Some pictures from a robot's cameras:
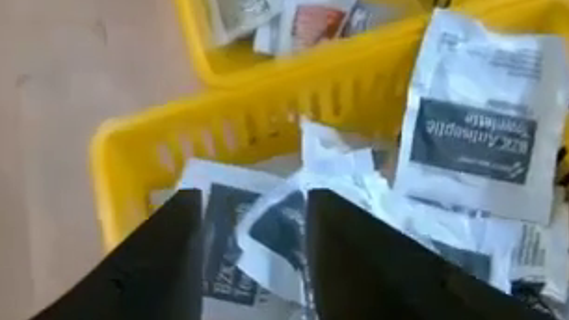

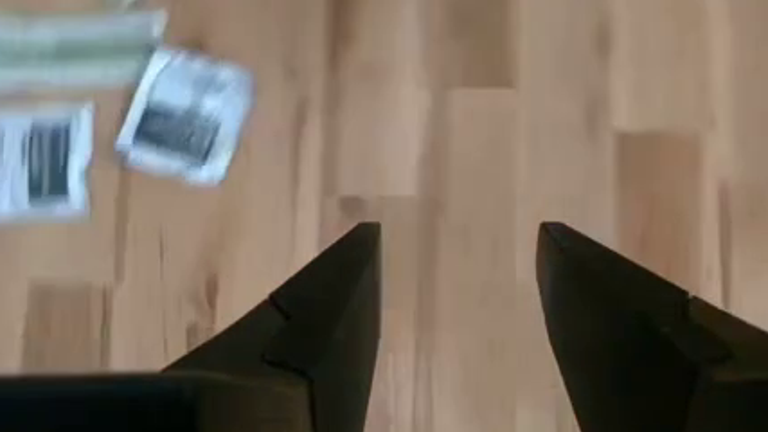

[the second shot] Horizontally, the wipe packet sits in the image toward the left.
